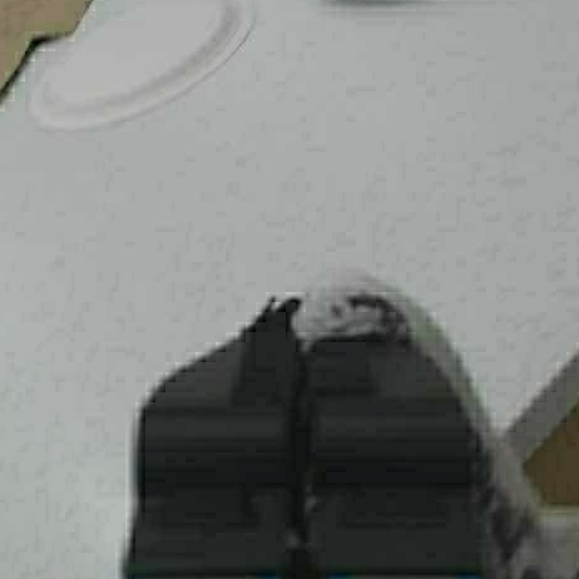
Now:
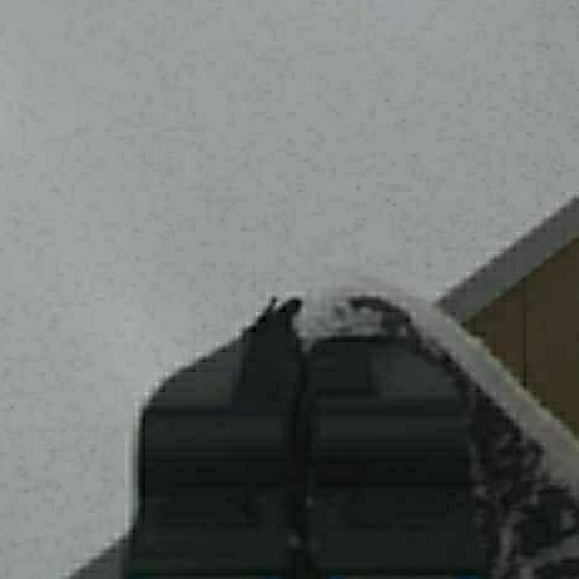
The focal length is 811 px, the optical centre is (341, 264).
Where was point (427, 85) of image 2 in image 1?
[378, 245]
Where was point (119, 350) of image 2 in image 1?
out of view
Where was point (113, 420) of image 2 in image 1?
out of view
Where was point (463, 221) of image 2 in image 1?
hidden
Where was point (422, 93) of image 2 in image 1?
[374, 254]
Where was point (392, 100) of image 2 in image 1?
[342, 268]
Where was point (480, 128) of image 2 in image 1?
[444, 288]
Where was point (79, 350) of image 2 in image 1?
out of view
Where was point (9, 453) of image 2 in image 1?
out of view
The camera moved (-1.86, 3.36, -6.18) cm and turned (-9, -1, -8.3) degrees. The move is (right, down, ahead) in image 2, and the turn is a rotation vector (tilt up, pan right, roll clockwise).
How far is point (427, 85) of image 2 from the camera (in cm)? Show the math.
Same point in image 1: (378, 245)
Lens distortion: small
Corrected for the turn = (378, 245) rotated by (9, 1, 8.3) degrees = (405, 123)
Parallax in y = 123 - 85 = 38 px
Pixels from centre = 123 - 264 = -141 px
Depth = (focal length · move down - pixels from centre · move ahead) / parallax = (811 · 3.36 - (-141) · (-6.18)) / 38 = (2724.96 - 871.38) / 38 = 1853.58 / 38 = 48.8 cm
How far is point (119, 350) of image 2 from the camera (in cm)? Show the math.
Same point in image 1: out of view, so can't triangulate
Depth ≈ 39.7 cm
